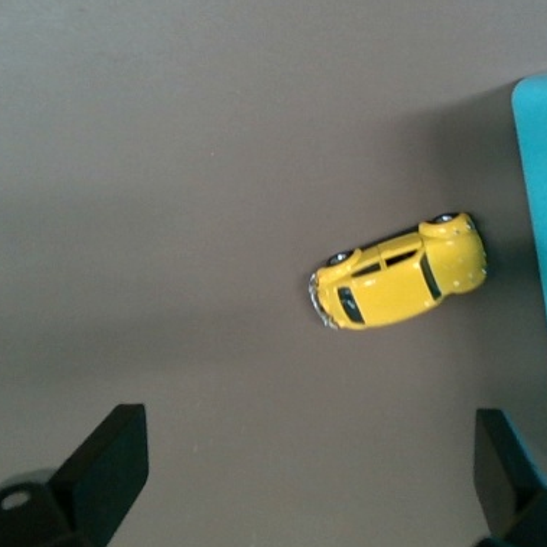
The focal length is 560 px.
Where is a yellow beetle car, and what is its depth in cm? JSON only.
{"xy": [380, 285], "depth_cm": 32.4}
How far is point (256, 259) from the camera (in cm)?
34.9
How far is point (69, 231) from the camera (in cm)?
33.9
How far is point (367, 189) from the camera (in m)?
0.340
